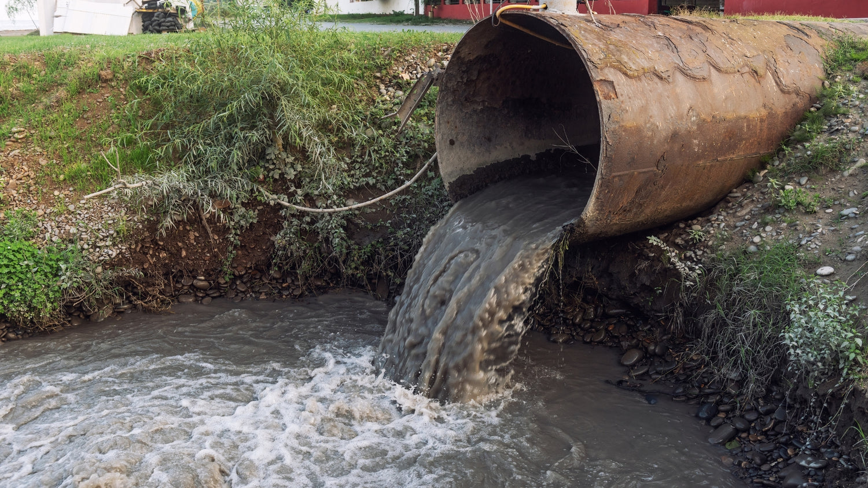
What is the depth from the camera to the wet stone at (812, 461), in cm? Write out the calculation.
Edges: (793, 458), (827, 464)
Physical size across the view ≈ 19.1 cm
Size in the image = √((827 - 793)² + (464 - 458)²) = 35 px
Focal length ≈ 620 px
Distance from the camera = focal length · physical size / size in the image = 620 · 19.1 / 35 = 338.3 cm
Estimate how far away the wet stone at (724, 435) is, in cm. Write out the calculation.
Edges: (710, 443), (733, 426)
Physical size across the view ≈ 17.8 cm
Size in the image = √((733 - 710)² + (443 - 426)²) = 29 px
Distance from the camera = focal length · physical size / size in the image = 620 · 17.8 / 29 = 380.6 cm
